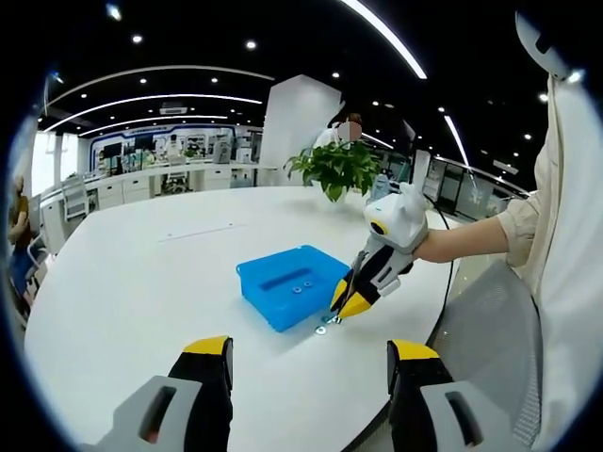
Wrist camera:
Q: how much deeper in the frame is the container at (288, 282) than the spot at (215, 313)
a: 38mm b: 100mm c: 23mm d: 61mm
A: b
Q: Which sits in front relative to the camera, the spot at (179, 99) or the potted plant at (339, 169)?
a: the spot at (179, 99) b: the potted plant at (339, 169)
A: b
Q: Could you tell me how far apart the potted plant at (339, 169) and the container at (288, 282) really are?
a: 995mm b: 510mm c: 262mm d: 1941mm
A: b
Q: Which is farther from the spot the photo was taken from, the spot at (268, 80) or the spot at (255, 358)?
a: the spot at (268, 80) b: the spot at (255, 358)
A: a
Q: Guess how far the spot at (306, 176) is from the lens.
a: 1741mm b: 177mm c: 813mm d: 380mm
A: c
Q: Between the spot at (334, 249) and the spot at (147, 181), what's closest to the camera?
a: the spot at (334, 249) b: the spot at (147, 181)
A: a
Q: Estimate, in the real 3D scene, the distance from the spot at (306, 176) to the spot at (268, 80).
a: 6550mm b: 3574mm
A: b
